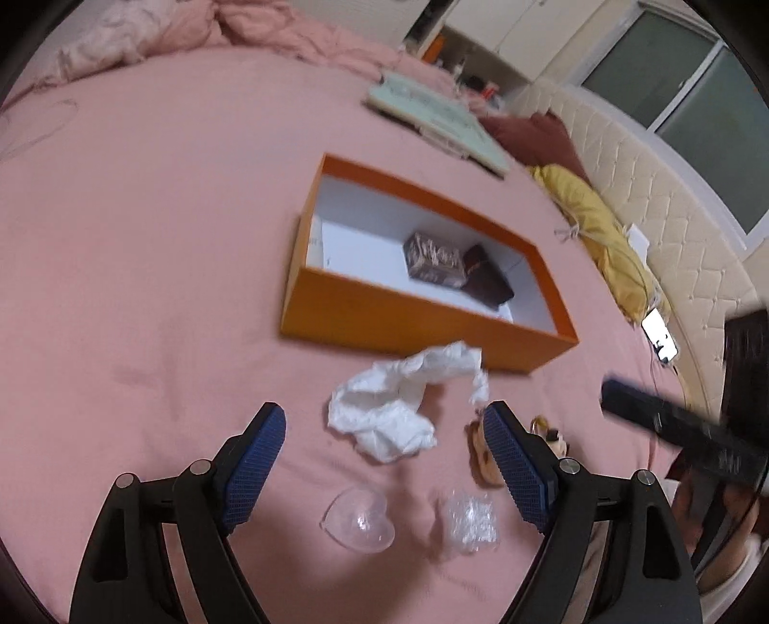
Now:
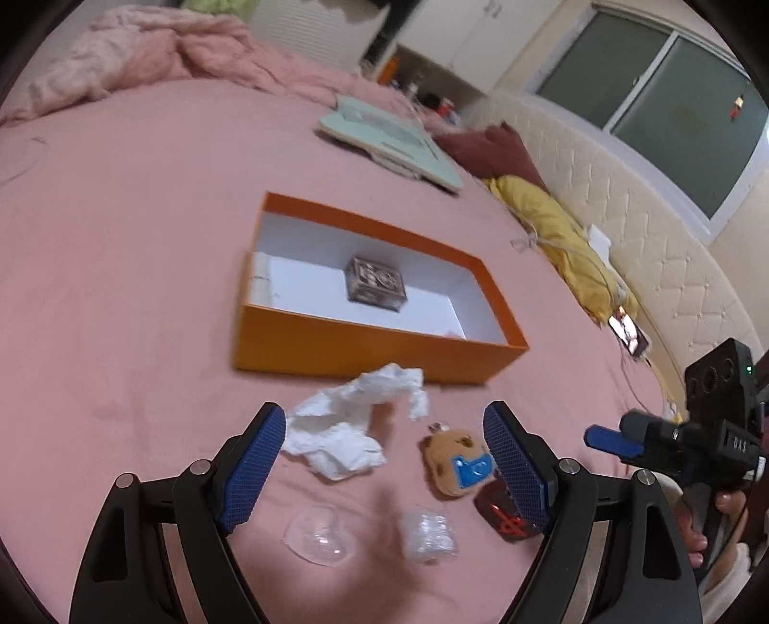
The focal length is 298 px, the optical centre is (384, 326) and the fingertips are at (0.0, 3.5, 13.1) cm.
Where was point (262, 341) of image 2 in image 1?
[316, 308]
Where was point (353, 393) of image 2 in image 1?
[415, 371]
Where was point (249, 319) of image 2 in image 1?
[303, 284]
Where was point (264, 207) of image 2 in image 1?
[322, 168]
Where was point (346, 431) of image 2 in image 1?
[401, 410]
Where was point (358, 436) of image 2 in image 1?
[412, 416]
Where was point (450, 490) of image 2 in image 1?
[494, 478]
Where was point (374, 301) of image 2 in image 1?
[435, 279]
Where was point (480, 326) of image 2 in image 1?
[531, 314]
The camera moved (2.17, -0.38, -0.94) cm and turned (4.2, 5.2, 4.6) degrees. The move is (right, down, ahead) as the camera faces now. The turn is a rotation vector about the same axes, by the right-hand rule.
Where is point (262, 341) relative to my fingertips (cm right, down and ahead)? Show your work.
Same point in image 1: (316, 308)
Lens distortion: too large to triangulate
Depth by eye ≈ 16.2 cm
Right of the camera ≈ -7.0 cm
Down from the camera ≈ 0.9 cm
From the fingertips = (right, down, depth) − fingertips = (-7.0, 0.9, 16.2) − (0.0, 3.5, 13.1) = (-7.0, -2.6, 3.1) cm
Would the fingertips close on that exact spot? no
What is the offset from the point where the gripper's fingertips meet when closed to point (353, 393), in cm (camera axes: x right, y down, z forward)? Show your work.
Same point in image 1: (415, 371)
Lens distortion: small
With the camera's turn undone = (415, 371) rotated by (-4.2, -5.2, -4.6) degrees = (393, 392)
Shift in x = 393 − 353 = 40 px
Pixels from centre = 393 − 384 = 9 px
Depth = (focal length × move right − pixels from centre × move ahead) / shift = (298 × 2.17 − 9 × (-0.94)) / 40 = (646.66 − (-8.46)) / 40 = 655.12 / 40 = 16.4 cm
Right of the camera = (x − centre x) × depth / focal length = (353 − 384) × 16.4 / 298 = -1.7 cm
Down from the camera = (y − centre y) × depth / focal length = (393 − 326) × 16.4 / 298 = 3.7 cm
From the fingertips = (right, down, depth) − fingertips = (-1.7, 3.7, 16.4) − (0.0, 3.5, 13.1) = (-1.7, 0.2, 3.3) cm
Would the fingertips close on that exact spot? no
